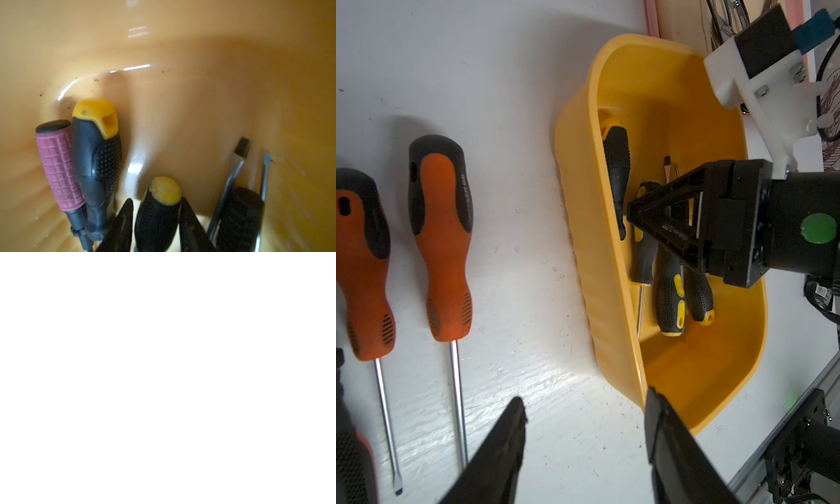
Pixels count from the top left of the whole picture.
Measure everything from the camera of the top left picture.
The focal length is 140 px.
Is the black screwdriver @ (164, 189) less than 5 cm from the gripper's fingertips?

Yep.

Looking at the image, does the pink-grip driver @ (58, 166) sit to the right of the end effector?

Nope.

